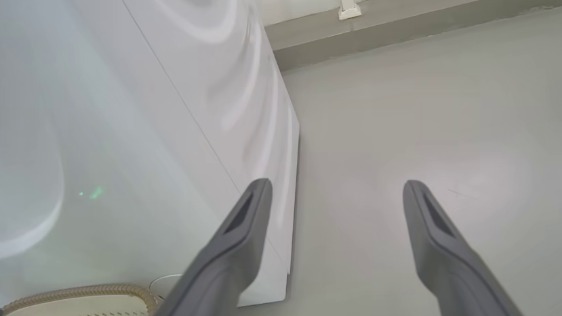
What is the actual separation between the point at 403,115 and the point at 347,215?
29.2 cm

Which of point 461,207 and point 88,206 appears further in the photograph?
point 461,207

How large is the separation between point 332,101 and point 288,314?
55.0 cm

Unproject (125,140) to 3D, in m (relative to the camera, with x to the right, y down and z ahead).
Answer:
(-0.122, -0.013, 0.286)

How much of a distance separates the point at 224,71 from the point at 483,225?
422 millimetres

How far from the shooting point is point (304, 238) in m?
0.568

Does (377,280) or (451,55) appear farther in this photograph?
(451,55)

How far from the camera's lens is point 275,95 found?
0.651m

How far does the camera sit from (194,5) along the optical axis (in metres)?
0.381

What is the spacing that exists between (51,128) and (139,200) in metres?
0.092

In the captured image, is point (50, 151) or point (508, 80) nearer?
point (50, 151)

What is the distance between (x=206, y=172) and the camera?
1.120 ft

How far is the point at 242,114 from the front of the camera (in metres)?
0.457

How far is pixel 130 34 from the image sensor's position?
0.894ft

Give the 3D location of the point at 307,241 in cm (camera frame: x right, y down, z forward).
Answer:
(4.5, 14.1, 56.1)

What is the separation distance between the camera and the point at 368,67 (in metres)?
0.937

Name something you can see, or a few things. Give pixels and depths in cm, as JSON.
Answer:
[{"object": "washing machine", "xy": [132, 62], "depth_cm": 26.8}]

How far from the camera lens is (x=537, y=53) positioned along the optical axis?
718 millimetres
